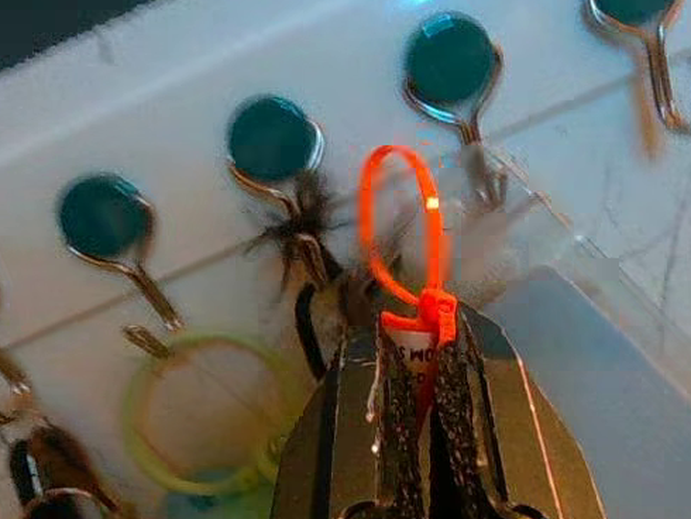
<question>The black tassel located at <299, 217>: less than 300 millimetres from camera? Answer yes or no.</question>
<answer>yes</answer>
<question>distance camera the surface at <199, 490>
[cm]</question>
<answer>14.9 centimetres</answer>
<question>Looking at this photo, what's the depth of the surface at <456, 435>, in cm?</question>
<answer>7.6 centimetres</answer>
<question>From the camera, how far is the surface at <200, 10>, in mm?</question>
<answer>130 millimetres</answer>
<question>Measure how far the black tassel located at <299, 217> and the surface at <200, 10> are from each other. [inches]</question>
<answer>2.0 inches</answer>
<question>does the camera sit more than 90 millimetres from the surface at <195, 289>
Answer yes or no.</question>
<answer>yes</answer>
